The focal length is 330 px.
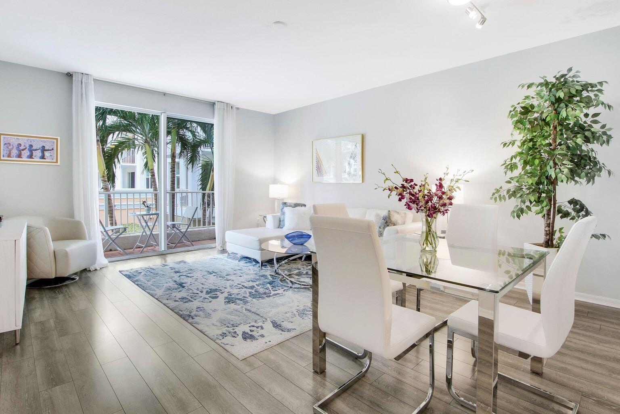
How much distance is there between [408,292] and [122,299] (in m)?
2.95

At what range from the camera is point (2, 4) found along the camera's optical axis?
268 centimetres

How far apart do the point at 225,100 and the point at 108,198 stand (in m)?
2.62

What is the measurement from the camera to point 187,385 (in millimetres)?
1893

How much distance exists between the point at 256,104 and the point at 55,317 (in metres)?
4.35

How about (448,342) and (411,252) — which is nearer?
(448,342)

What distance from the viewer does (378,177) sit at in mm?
5004

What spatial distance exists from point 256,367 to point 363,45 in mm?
3151

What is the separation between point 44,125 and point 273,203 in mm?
3804

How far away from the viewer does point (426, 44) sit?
338 centimetres

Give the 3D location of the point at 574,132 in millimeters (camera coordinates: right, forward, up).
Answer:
(2343, 2898, 659)

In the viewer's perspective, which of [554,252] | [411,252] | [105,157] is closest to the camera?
[411,252]

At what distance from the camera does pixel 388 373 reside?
2.02 metres

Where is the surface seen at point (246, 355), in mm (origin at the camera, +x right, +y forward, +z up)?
(-432, 2223, -1010)

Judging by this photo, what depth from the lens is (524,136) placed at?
10.3ft

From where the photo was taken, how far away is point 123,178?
223 inches

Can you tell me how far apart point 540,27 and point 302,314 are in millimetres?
3409

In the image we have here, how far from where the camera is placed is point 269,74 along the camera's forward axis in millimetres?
4316

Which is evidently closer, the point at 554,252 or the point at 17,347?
the point at 17,347

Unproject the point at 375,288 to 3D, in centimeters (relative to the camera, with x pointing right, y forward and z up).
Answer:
(29, 146, -36)

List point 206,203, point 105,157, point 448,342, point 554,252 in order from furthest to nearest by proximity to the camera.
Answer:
point 206,203 → point 105,157 → point 554,252 → point 448,342

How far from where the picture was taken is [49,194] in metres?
4.29

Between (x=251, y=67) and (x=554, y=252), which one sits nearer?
(x=554, y=252)
